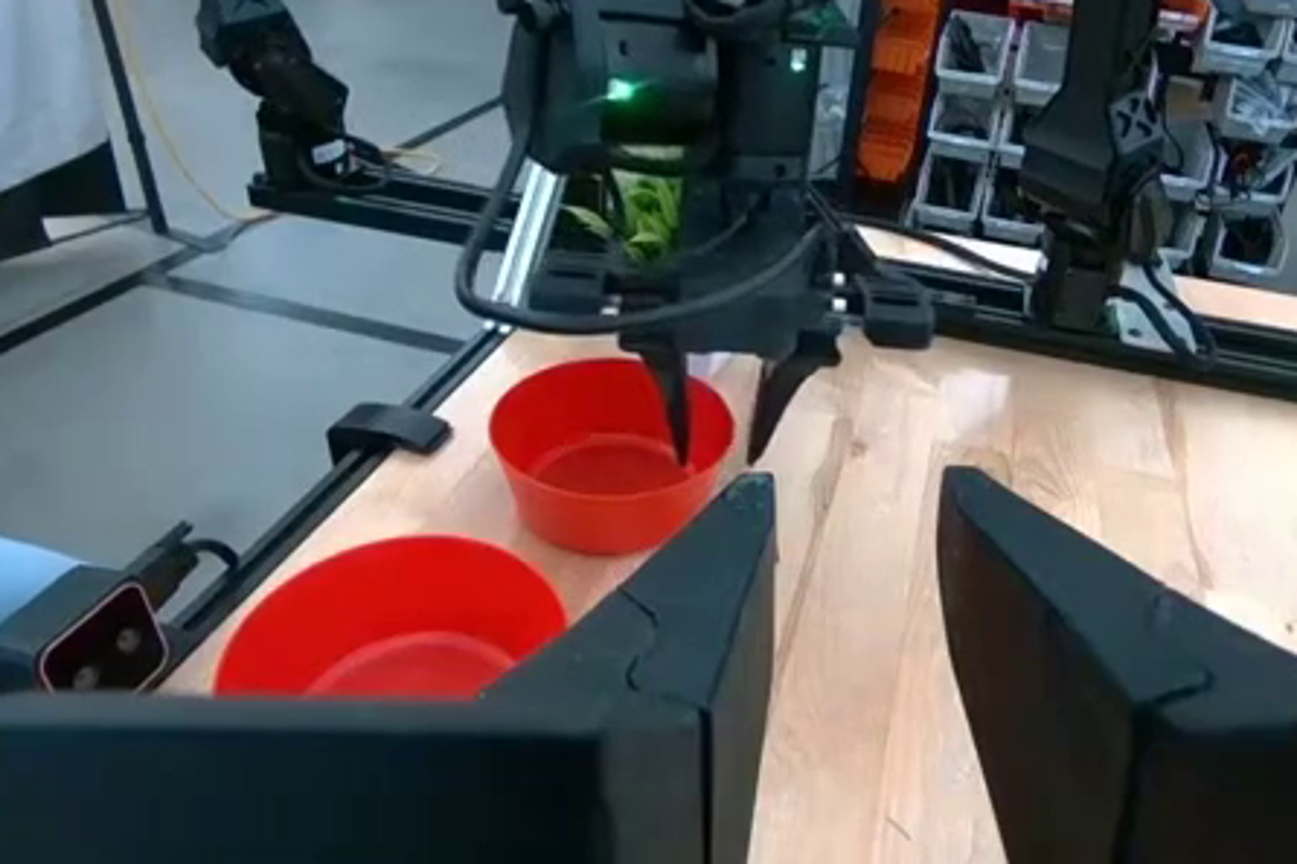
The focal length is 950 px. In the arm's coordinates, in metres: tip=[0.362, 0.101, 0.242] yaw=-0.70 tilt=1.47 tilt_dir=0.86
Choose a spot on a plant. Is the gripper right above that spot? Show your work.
Plant: pixel (647, 225)
Going straight down, the gripper lands: below the image
Gap right in the image ≈ -0.064 m
Gap up in the image ≈ 0.401 m
Image right, in the arm's axes = (cos(yaw), sin(yaw)) = (cos(-0.70), sin(-0.70)) = (0.765, -0.644)
Image up, in the arm's axes = (-sin(yaw), cos(yaw)) = (0.644, 0.765)
Move = gap right * image right + gap up * image up = -0.064 * (0.765, -0.644) + 0.401 * (0.644, 0.765) = (0.209, 0.348) m
Target = tip + move = (0.362, 0.101) + (0.209, 0.348) = (0.571, 0.449) m
Distance to move = sqrt(0.209^2 + 0.348^2) = 0.406 m
Lined up (within 0.02 m)? 0.406 >= 0.02, so no
